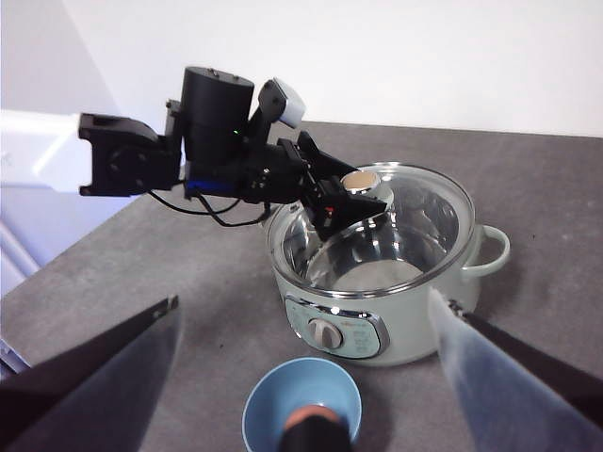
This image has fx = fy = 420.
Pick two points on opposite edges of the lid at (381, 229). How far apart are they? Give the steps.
Actual size ≈ 22.4 cm
Edge pixels: (286, 277), (463, 189)
Size in the image = √((463 - 286)² + (277 - 189)²) = 198 px
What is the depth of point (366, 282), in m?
0.578
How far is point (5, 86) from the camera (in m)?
1.146
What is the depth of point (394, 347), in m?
0.445
